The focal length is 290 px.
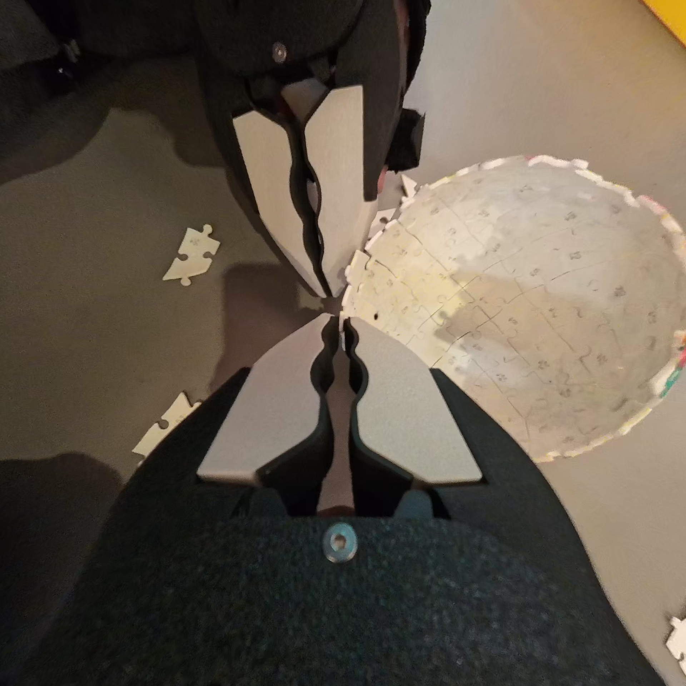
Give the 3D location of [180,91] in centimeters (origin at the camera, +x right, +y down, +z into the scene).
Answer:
(-12.3, -19.1, 21.8)

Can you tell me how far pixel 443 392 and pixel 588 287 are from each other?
0.110 metres

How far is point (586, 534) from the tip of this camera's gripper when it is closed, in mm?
220

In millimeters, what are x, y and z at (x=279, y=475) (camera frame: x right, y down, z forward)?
(-14, 30, 64)

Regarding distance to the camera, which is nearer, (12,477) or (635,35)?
(12,477)

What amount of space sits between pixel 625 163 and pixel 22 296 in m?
0.483

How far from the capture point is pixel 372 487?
7.3cm

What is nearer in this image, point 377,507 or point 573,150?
point 377,507

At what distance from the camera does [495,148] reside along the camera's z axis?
9.79 inches

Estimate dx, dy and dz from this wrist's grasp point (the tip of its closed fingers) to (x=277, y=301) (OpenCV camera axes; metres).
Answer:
(-0.045, -0.019, 0.054)

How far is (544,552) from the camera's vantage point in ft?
0.169

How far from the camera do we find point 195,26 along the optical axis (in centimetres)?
11.8

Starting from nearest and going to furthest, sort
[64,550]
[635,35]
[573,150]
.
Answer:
1. [64,550]
2. [573,150]
3. [635,35]

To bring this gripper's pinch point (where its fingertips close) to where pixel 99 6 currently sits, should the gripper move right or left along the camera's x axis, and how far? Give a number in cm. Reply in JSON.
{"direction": "left", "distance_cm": 15.8}

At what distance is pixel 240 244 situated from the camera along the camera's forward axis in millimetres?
202

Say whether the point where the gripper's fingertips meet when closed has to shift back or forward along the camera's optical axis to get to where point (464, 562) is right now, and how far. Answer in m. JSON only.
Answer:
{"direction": "back", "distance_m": 0.096}

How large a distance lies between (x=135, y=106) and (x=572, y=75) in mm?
388

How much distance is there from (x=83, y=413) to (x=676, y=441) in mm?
405

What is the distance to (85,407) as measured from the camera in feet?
0.555

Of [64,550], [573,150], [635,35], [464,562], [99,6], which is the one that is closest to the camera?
[464,562]

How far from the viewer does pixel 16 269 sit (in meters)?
0.179

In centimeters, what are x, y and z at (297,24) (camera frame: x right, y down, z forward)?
(-1.7, -11.6, 10.5)

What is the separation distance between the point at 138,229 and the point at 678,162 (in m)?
0.472

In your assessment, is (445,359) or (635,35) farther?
(635,35)

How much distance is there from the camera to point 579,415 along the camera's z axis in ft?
0.417

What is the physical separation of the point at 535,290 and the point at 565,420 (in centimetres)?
7.1

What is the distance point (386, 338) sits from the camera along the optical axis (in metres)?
0.109
